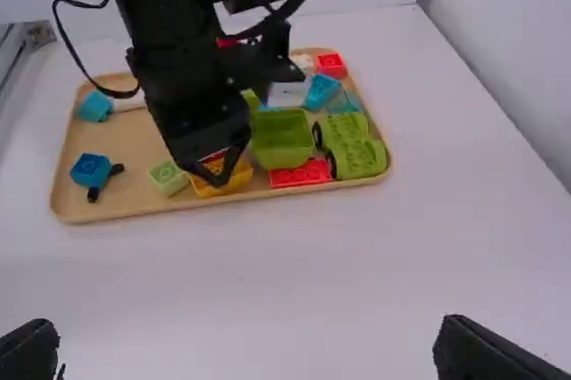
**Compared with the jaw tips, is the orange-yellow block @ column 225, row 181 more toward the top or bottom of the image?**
Top

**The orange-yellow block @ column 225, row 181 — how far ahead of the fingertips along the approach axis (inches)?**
About 10.5 in

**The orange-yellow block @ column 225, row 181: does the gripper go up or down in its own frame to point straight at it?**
Down

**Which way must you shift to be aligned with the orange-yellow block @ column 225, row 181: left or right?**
Left

